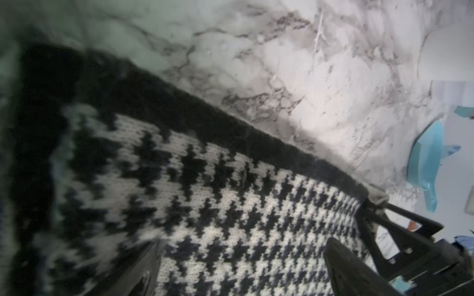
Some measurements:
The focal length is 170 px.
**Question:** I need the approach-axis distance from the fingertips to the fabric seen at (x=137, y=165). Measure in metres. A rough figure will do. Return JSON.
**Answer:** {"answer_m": 0.01}

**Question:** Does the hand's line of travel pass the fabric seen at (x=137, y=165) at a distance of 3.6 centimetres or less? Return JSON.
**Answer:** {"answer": false}

